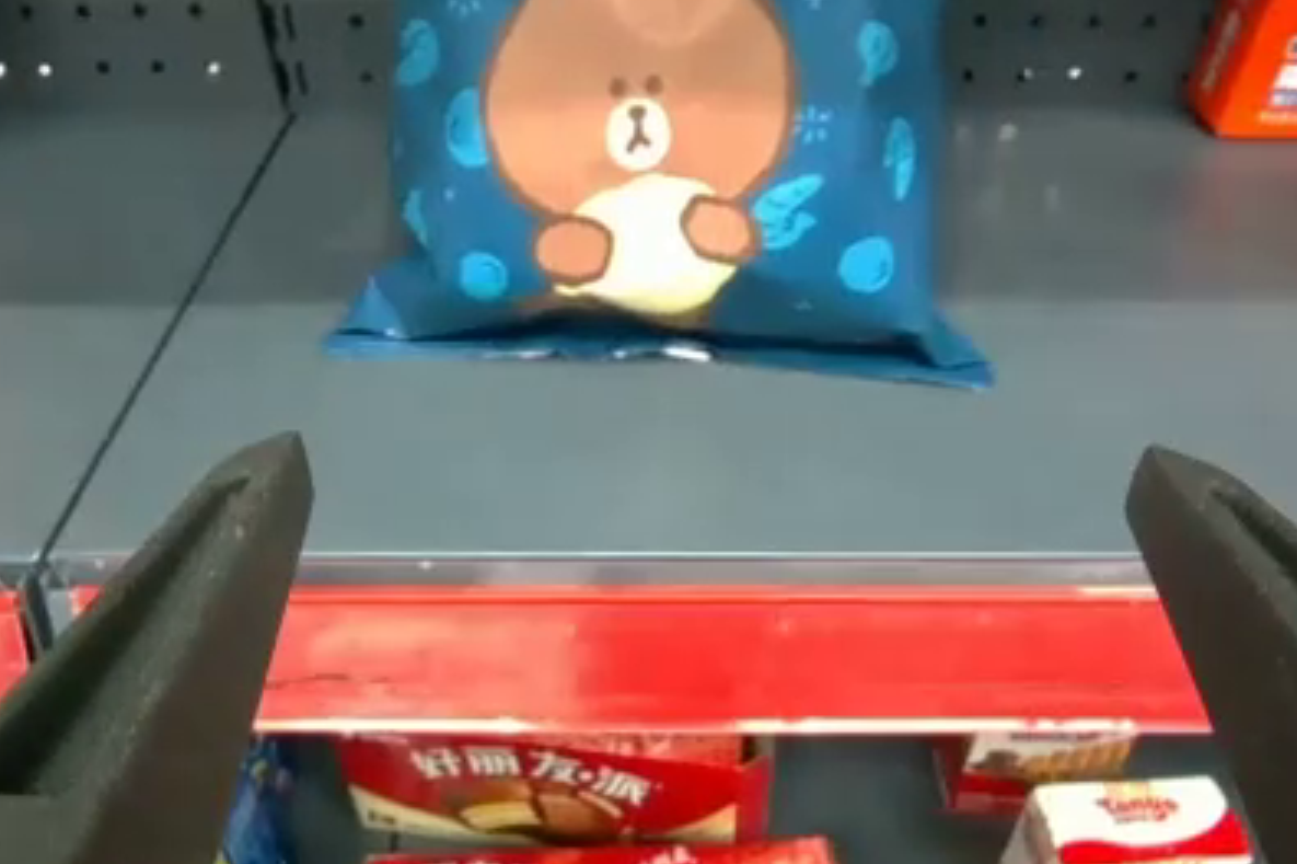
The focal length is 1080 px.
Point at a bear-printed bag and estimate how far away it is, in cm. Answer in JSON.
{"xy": [668, 73], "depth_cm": 26.4}
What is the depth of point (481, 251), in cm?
28.6
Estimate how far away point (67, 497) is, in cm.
29.2
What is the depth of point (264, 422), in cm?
31.0
